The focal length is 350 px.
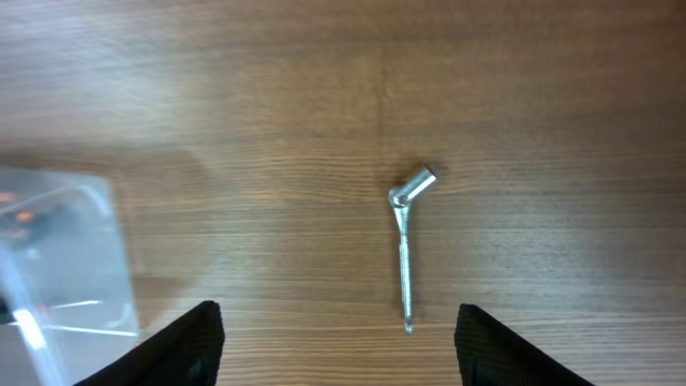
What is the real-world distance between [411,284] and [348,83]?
0.163m

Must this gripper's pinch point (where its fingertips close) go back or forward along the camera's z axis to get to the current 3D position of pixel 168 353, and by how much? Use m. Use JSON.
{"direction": "back", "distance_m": 0.028}

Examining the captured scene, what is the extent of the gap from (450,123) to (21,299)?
39.5 centimetres

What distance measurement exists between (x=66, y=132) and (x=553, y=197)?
352 mm

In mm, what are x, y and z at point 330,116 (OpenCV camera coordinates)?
(-6, -51, 234)

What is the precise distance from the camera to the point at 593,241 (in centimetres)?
25.6

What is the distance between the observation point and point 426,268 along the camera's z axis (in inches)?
10.75

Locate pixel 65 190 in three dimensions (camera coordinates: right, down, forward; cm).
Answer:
(-21.2, -0.1, 26.6)

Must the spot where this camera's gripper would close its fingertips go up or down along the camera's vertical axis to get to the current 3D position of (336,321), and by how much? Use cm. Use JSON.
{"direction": "down", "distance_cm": 7.6}

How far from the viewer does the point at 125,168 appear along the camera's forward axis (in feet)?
0.843

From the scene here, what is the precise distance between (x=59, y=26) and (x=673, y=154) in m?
0.412

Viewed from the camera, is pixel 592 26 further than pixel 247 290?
No

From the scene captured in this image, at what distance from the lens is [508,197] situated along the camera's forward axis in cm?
24.7

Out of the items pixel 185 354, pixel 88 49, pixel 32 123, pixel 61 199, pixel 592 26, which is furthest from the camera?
pixel 61 199

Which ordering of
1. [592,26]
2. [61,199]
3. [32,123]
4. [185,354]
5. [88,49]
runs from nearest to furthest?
[185,354] → [592,26] → [88,49] → [32,123] → [61,199]

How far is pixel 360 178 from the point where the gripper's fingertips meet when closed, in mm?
161

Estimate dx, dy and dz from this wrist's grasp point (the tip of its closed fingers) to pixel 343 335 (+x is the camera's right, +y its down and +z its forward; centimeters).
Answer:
(0.3, 9.0, 20.9)

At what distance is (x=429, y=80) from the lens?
0.727 ft

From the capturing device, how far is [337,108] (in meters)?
0.232

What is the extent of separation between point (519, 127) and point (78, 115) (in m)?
0.304

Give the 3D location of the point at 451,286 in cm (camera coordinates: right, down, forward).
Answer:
(9.0, 7.6, 27.8)

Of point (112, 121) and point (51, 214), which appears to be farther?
point (51, 214)

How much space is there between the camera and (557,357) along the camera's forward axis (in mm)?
299

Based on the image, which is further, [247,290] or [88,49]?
[247,290]

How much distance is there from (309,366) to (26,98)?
307mm

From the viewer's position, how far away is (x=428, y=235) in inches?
10.33

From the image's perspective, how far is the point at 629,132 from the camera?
22.6 centimetres
